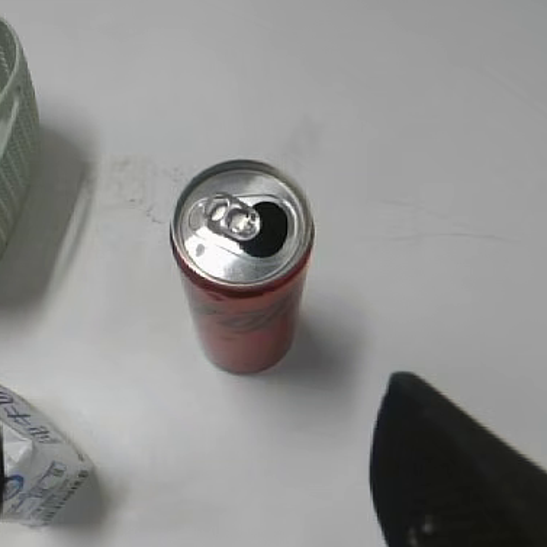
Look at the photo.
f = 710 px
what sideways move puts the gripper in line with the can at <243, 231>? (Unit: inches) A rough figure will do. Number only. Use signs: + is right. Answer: +1
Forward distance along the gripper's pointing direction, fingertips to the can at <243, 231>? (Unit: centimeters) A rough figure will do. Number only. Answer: 15
